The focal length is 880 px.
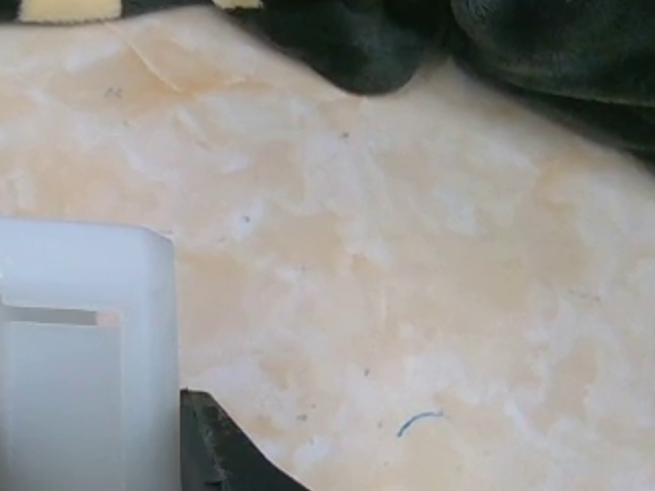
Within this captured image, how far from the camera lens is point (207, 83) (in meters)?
0.326

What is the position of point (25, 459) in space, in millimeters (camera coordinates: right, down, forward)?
(-43, 31, 119)

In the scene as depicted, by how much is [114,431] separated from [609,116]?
278 mm

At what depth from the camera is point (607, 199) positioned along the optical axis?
37.2 centimetres

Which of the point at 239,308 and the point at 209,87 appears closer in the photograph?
the point at 239,308

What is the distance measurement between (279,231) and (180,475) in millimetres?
184

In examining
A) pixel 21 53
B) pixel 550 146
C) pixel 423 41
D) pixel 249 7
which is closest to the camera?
pixel 21 53

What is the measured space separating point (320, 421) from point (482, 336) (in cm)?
7.0

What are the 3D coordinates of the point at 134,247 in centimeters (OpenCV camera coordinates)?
(-3.0, 0.0, 13.4)

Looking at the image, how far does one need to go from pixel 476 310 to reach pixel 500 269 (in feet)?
0.066

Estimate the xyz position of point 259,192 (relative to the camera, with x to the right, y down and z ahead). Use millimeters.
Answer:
(-25, -19, 316)

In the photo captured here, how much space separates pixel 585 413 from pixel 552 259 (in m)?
0.058

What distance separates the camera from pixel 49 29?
1.019 ft

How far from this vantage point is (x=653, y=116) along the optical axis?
0.345 m

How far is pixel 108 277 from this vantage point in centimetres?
13.1

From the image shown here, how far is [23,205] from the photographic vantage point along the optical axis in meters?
0.281

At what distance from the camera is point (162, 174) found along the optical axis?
0.305 metres

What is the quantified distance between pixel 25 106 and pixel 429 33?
15.1 centimetres

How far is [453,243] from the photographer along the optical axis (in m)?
0.337

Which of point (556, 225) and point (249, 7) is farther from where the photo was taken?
point (556, 225)

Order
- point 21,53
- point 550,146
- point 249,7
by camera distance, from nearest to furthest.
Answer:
point 21,53 < point 249,7 < point 550,146

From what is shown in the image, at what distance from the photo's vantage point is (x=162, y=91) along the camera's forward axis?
0.318m

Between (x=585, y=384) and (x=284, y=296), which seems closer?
(x=284, y=296)
